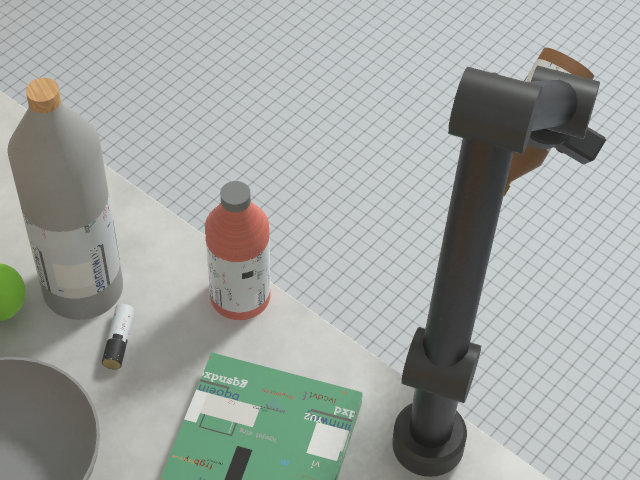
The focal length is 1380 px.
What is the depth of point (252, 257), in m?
1.398
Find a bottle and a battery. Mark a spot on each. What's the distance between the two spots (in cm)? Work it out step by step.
Bottle: at (238, 254), depth ≈ 138.7 cm
Battery: at (118, 336), depth ≈ 144.1 cm
Gap in the image plane ≈ 15.5 cm
Depth gap = 144.1 − 138.7 = 5.4 cm
Distance = √(gap in the image plane² + depth gap²) = √(15.5² + 5.4²) = 16.4 cm
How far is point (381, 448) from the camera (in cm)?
139.0
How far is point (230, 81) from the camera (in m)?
2.891
